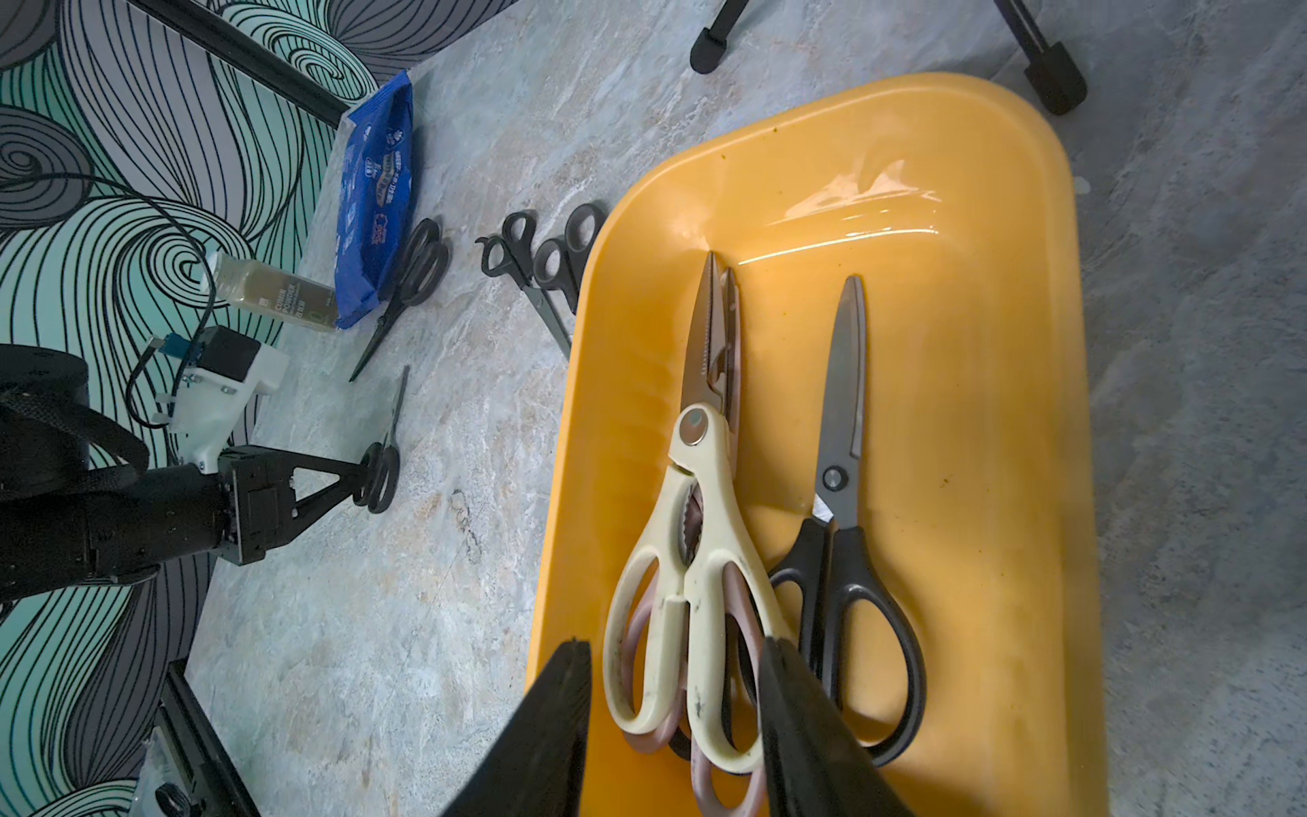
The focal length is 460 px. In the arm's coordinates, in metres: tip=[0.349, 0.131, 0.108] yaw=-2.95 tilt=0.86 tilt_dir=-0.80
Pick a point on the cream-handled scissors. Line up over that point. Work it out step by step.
Cream-handled scissors: at (701, 510)
Where the gripper would land: (779, 610)
Offset right in the image ≈ -0.035 m
Offset up in the image ≈ 0.030 m
Image right, in the arm's axes = (cos(yaw), sin(yaw)) = (cos(-2.95), sin(-2.95)) = (-0.982, -0.190)
Image up, in the arm's axes = (-sin(yaw), cos(yaw)) = (0.190, -0.982)
Move = offset right × image right + offset up × image up = -0.035 × (-0.982, -0.190) + 0.030 × (0.190, -0.982) = (0.040, -0.023) m
New position = tip + move = (0.349, 0.131) + (0.040, -0.023) = (0.389, 0.108) m
Distance to move = √(0.040² + (-0.023)²) = 0.046 m
Already lined up (within 0.02 m)? 0.046 ≥ 0.02, so no
